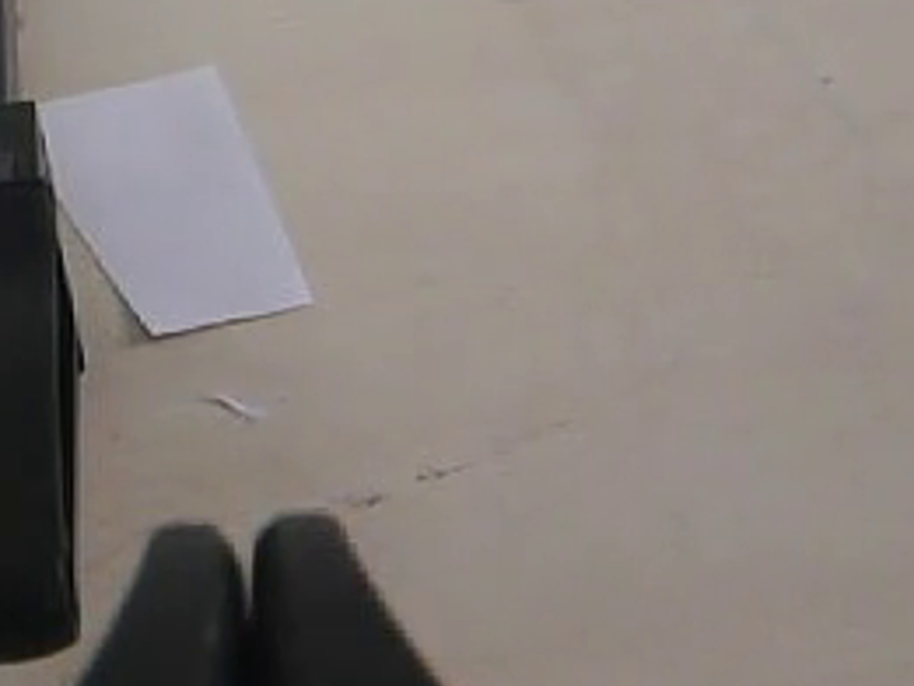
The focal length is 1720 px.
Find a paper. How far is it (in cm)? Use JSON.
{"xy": [155, 169], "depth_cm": 44.5}
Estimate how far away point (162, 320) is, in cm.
39.7
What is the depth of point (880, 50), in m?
0.441
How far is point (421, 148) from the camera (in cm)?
43.6
